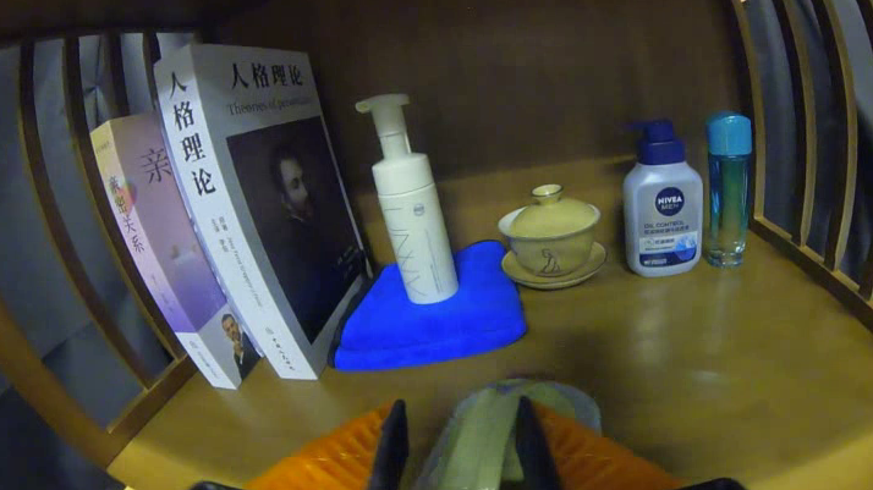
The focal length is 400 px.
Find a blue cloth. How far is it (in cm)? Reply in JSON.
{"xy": [400, 334], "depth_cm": 26.1}
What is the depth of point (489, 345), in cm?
25.7
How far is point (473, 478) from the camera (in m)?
0.111
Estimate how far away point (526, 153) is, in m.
0.357
